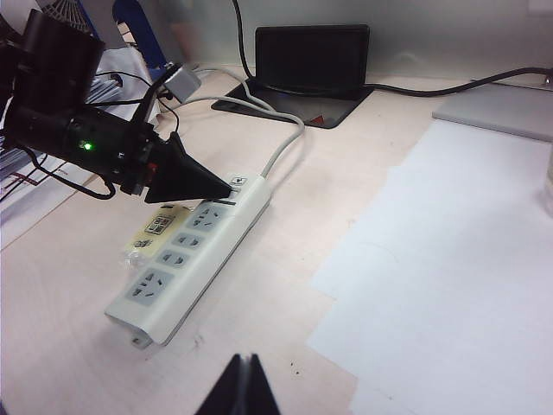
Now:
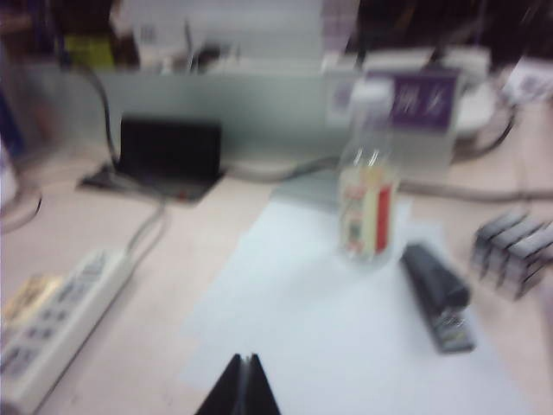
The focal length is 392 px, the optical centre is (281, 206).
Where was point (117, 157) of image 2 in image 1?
[252, 73]
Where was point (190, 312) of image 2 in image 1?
[328, 258]
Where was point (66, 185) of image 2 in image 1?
[204, 103]
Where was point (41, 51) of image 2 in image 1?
out of view
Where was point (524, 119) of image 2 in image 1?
out of view
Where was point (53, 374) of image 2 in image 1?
[181, 309]
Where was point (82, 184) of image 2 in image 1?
[218, 102]
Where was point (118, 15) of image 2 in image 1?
out of view
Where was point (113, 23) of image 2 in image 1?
out of view
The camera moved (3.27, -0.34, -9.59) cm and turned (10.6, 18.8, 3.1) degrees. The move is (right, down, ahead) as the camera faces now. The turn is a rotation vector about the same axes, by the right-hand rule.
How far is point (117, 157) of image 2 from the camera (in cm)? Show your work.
In image 1: (252, 73)
Lens distortion: small
Corrected for the turn = (252, 73) rotated by (-10.6, -18.8, -3.1) degrees = (113, 148)
Disparity in y = 148 - 157 = -9 px, too small to triangulate
Depth by eye ≈ 81.9 cm
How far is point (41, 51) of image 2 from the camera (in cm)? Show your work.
In image 1: out of view, so can't triangulate
Depth by eye ≈ 96.5 cm
